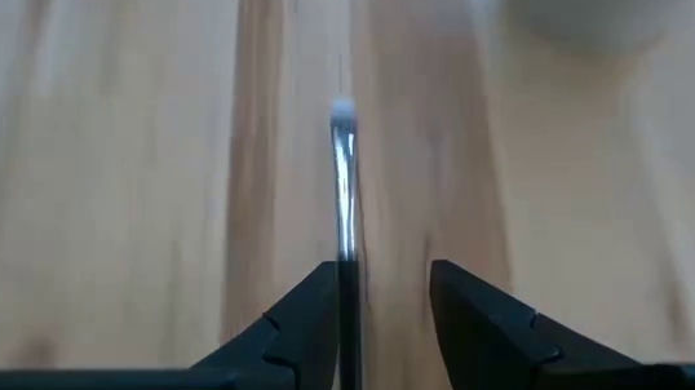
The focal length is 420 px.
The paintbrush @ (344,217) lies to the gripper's left.
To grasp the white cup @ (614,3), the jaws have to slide right.
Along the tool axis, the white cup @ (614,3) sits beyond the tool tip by 4.1 centimetres.
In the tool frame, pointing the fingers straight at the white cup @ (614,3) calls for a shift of 6.8 centimetres to the right and 6.8 centimetres up.
